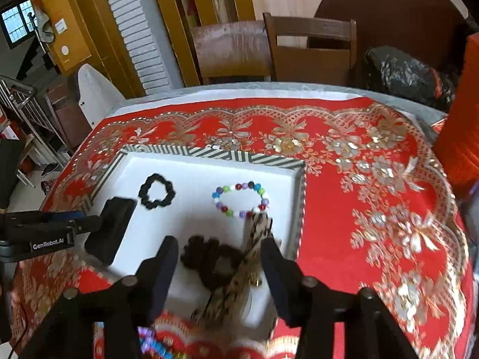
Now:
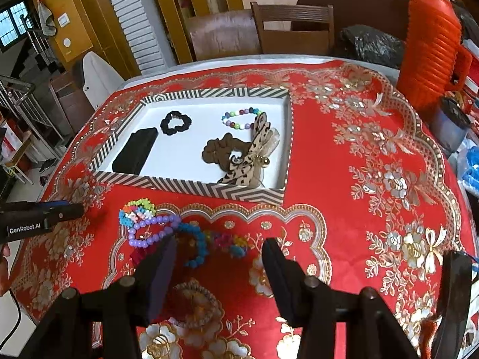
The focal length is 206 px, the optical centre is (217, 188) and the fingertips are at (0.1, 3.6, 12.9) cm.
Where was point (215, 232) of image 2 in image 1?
[190, 357]
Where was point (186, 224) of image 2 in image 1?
[159, 341]
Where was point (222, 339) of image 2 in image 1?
out of view
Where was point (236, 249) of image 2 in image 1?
out of view
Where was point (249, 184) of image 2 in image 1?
[231, 320]
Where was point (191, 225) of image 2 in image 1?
[165, 343]
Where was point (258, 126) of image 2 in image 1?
[255, 232]
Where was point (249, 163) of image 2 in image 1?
[235, 290]
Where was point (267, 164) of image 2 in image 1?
[258, 287]
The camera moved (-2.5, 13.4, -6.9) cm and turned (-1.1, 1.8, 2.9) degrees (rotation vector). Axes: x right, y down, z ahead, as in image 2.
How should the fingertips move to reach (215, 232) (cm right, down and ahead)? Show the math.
Same point in image 1: (190, 357)
Lens distortion: too large to triangulate
Depth: about 24.5 cm
Right of the camera = (x - centre x) * depth / focal length = (215 - 217) * 24.5 / 206 = -0.2 cm
Down from the camera = (y - centre y) * depth / focal length = (232 - 188) * 24.5 / 206 = 5.2 cm
Offset = (right, down, depth) - fingertips = (-0.2, 5.2, 24.5) - (0.1, 3.6, 12.9) = (-0.3, 1.6, 11.6) cm
Is that point where the fingertips would close? no
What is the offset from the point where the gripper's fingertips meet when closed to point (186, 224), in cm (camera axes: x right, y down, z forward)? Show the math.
Same point in image 1: (159, 341)
Lens distortion: too large to triangulate
Depth: about 24.4 cm
Right of the camera = (x - centre x) * depth / focal length = (186 - 217) * 24.4 / 206 = -3.7 cm
Down from the camera = (y - centre y) * depth / focal length = (224 - 188) * 24.4 / 206 = 4.3 cm
Offset = (right, down, depth) - fingertips = (-3.7, 4.3, 24.4) - (0.1, 3.6, 12.9) = (-3.8, 0.7, 11.5) cm
Is that point where the fingertips would close? no
